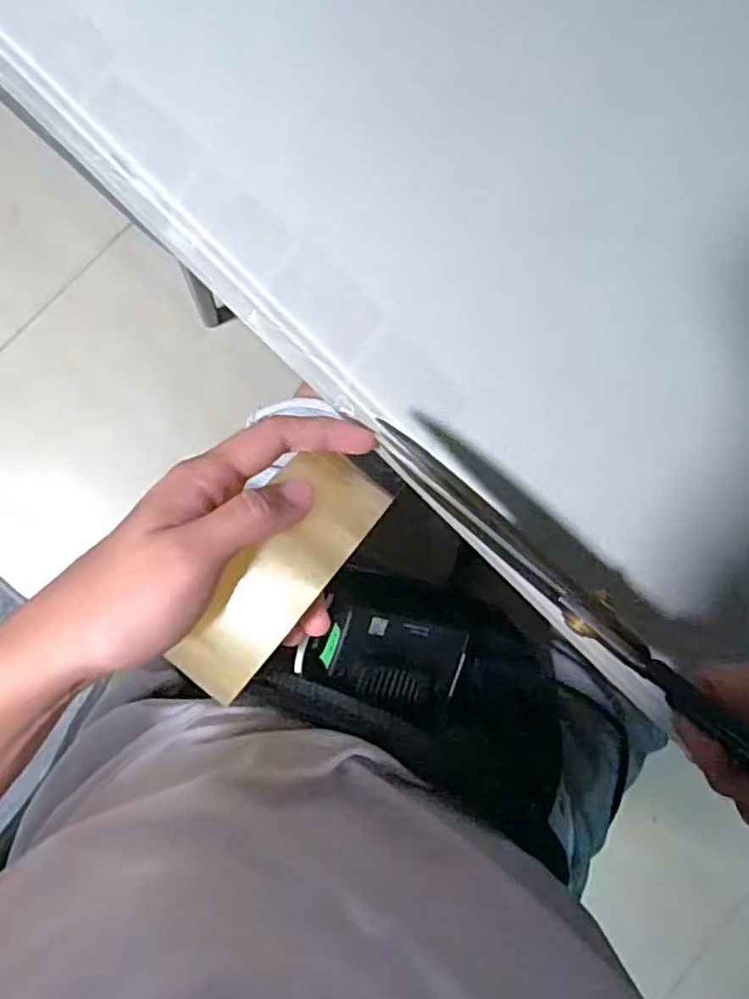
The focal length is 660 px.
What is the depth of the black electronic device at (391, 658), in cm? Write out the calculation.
Opposite edges: (298, 647), (457, 685)
True span ≈ 9.3 cm
Span in pixels = sqrt((457 - 298)^2 + (685 - 647)^2) = 163 px
Distance from the camera = focal length * true span / span in pixels = 660 * 9.3 / 163 = 37.7 cm
